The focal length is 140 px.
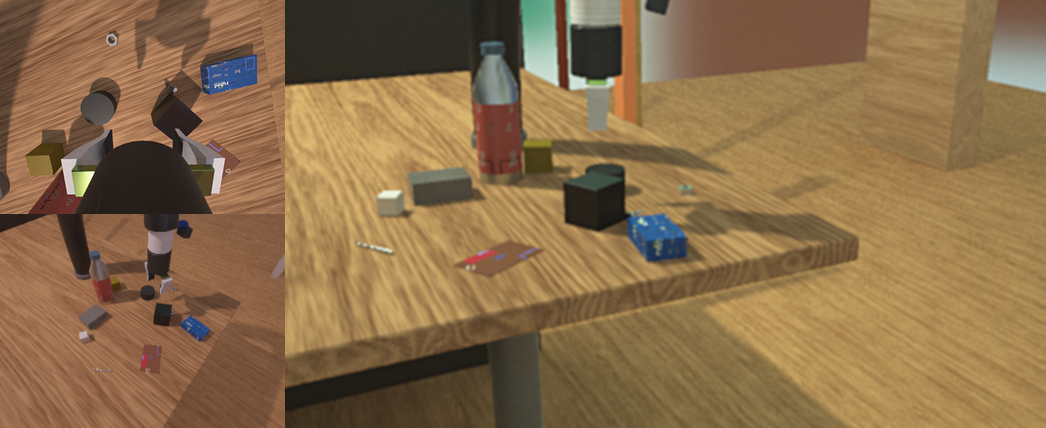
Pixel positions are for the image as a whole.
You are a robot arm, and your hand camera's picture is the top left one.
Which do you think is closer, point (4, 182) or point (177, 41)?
point (177, 41)

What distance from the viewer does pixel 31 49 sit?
0.216 metres

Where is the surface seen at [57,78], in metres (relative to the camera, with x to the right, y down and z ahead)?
(-0.144, -0.049, 0.229)

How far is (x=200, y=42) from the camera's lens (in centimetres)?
22.0

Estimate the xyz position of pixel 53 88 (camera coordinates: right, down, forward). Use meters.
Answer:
(-0.154, -0.032, 0.234)

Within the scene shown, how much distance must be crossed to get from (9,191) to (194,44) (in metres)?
0.470

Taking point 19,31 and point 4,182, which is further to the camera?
point 4,182

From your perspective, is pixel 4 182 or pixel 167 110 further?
pixel 4 182

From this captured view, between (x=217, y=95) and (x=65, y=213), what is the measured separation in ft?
0.981

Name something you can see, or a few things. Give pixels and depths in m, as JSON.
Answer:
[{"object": "cube", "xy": [174, 116], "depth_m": 0.197}, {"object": "box", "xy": [229, 74], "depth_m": 0.210}, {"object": "cap", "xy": [98, 107], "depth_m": 0.214}, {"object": "nut", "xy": [108, 38], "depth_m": 0.209}, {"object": "bolt", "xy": [171, 87], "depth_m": 0.230}]

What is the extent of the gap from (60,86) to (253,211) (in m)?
0.501

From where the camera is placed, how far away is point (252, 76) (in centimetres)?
21.1

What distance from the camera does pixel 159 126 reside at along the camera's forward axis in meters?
0.200

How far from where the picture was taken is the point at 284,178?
1281 mm

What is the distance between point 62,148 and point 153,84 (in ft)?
0.698

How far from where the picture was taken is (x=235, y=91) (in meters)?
0.243

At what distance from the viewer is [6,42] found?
213 millimetres

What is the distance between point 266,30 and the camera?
0.934 metres
